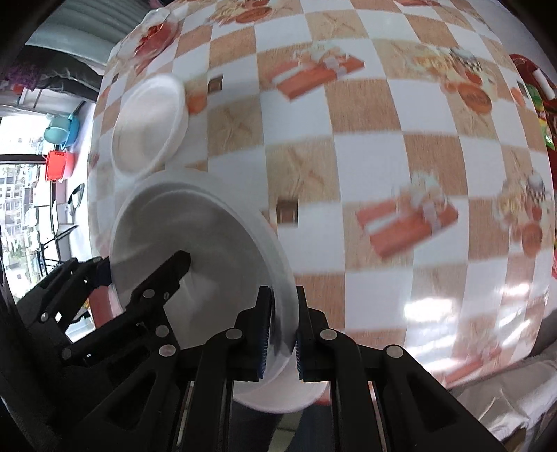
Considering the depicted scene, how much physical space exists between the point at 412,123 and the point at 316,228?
0.15 meters

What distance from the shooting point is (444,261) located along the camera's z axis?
6.92 inches

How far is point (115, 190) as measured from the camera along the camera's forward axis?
30.5 centimetres

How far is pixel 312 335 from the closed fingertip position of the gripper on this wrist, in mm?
51

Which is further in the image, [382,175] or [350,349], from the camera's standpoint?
[382,175]

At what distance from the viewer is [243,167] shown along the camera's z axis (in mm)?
226

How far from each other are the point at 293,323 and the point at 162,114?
0.32 meters

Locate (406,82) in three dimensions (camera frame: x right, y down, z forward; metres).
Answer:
(0.139, -0.172, 0.164)

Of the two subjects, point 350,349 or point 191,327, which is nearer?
point 350,349

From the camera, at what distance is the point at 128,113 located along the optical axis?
9.57 inches

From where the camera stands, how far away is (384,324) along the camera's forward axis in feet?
0.66

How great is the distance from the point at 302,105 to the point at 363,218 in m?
0.14

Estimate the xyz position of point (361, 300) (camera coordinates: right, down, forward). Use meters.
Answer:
(0.082, 0.063, 0.203)

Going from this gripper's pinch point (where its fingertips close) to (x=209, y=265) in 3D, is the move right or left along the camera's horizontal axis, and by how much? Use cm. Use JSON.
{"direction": "left", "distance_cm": 5.8}

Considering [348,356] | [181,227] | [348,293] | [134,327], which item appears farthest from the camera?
[348,293]

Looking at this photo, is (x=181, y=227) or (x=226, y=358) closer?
(x=226, y=358)

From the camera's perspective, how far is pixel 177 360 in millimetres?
64

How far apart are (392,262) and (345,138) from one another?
130mm

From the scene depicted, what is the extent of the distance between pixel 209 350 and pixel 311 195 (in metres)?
0.17

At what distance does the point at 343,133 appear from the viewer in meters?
0.19

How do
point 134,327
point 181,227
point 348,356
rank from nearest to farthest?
1. point 348,356
2. point 134,327
3. point 181,227

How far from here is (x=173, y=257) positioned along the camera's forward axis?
136mm

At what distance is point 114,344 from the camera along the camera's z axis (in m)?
0.07

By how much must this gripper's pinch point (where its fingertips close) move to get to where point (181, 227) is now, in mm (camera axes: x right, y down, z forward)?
(-75, -45, 21)

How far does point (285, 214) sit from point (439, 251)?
165 millimetres

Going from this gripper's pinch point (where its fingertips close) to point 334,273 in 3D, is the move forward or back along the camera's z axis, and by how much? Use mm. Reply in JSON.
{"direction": "forward", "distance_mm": 79}

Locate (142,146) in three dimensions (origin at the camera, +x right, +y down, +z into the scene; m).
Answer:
(-0.208, -0.138, 0.259)
